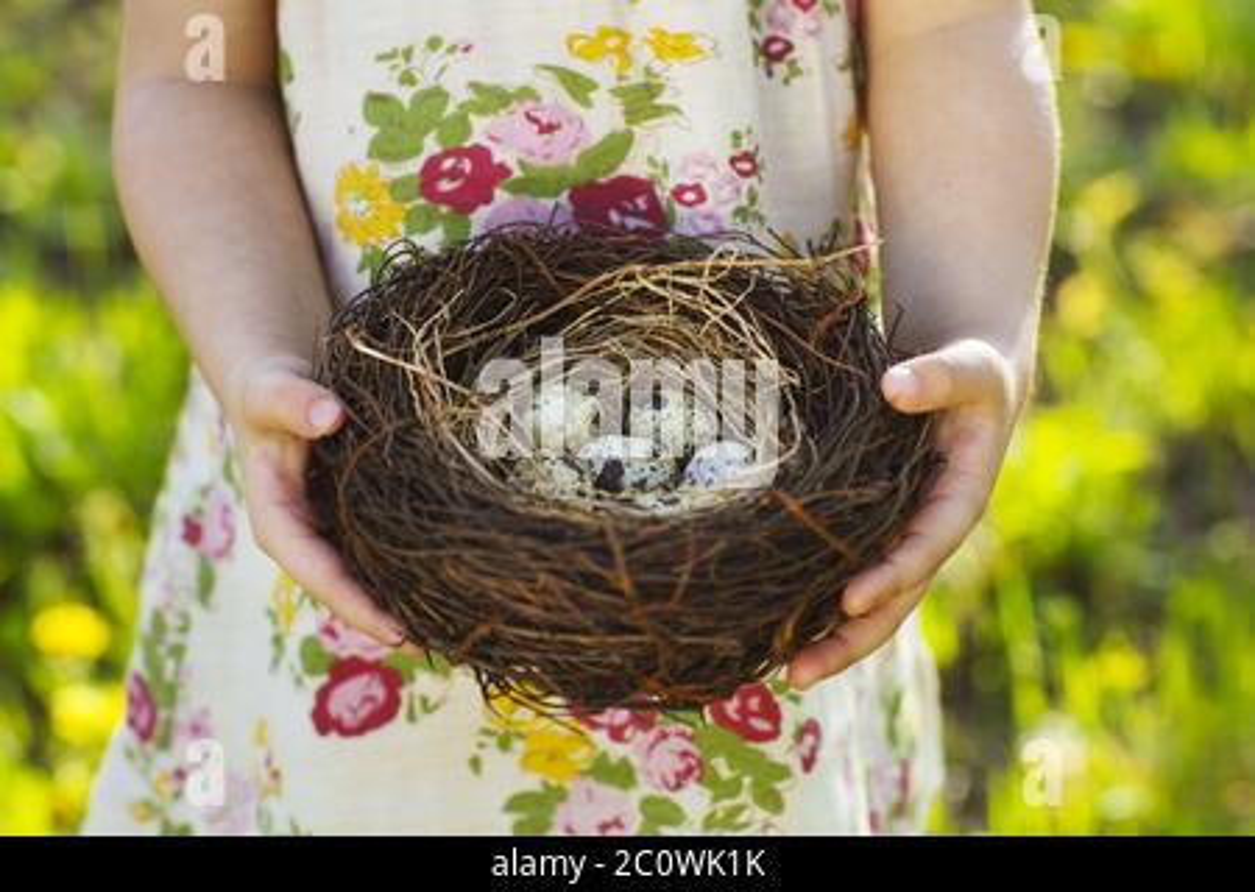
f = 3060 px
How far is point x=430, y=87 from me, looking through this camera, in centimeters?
93.9 cm
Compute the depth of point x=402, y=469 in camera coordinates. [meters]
0.843 m
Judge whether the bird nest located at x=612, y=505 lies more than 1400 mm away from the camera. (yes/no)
no
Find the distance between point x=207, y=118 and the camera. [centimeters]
96.0 cm
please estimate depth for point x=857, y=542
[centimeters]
83.6 cm
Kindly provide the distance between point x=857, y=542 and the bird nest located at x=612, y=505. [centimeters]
7.0 cm
